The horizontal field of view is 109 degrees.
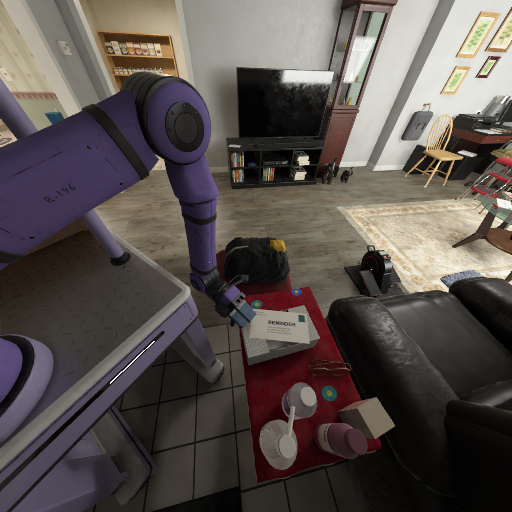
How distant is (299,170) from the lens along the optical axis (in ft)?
9.73

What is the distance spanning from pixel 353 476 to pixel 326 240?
1.75 meters

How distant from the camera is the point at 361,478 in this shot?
77.0 cm

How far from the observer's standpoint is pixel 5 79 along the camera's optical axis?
2116 millimetres

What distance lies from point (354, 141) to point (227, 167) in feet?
7.80

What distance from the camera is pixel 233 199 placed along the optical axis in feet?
8.66

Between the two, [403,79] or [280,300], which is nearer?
[280,300]

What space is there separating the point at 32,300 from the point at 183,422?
985 mm

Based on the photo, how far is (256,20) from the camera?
7.005 ft

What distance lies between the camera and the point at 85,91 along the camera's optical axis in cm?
212.8

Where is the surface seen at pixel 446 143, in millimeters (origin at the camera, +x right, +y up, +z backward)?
(3196, 1887, -3039)

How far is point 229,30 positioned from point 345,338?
340.1 cm

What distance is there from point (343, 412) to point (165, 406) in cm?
102.4

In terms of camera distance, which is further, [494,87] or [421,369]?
[494,87]

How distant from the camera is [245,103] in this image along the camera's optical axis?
2334 millimetres

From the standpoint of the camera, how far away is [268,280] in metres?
0.98

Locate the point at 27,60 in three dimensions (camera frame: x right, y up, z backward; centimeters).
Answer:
(-258.3, 221.0, -204.8)

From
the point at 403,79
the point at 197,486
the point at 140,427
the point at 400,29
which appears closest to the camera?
the point at 197,486

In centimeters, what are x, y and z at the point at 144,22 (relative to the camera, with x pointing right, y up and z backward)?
(-251.5, 526.6, -408.6)

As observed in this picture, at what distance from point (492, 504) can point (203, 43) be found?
12.376 feet

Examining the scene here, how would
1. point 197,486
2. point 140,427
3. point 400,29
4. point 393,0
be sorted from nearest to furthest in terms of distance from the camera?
point 197,486, point 140,427, point 393,0, point 400,29

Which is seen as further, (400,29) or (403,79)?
(403,79)

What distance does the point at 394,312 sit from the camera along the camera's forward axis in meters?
0.91
